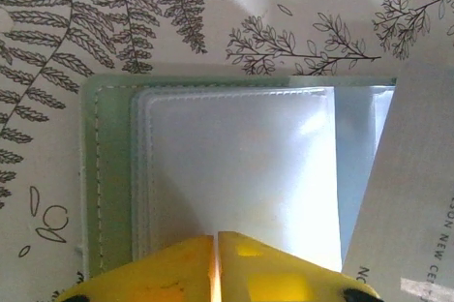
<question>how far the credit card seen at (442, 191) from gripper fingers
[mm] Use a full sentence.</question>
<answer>The credit card seen at (442, 191) sits 61 mm from the gripper's fingertips.</answer>
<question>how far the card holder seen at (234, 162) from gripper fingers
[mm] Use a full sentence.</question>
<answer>The card holder seen at (234, 162) sits 24 mm from the gripper's fingertips.</answer>
